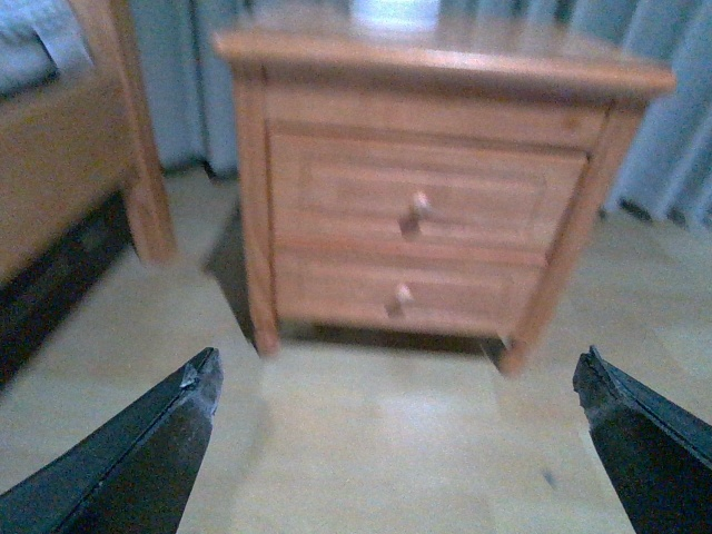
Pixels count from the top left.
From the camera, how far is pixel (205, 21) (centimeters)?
98.4

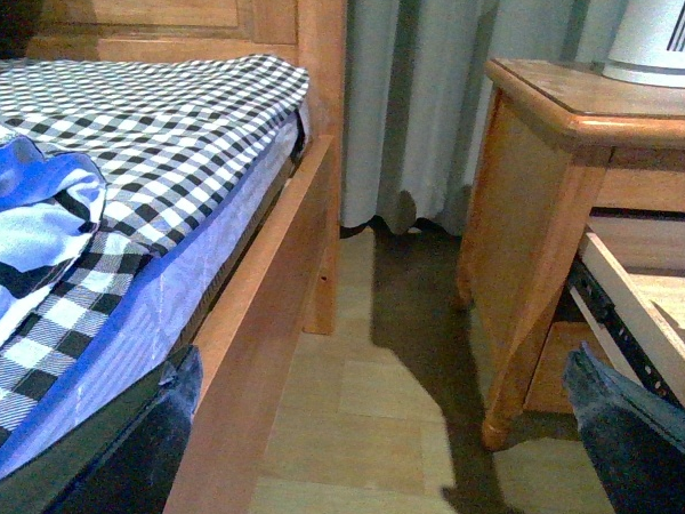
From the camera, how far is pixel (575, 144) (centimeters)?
42.2

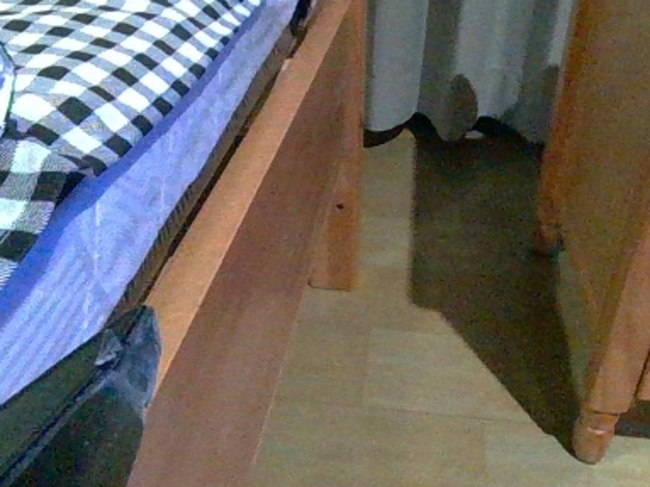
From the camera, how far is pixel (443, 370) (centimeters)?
76.9

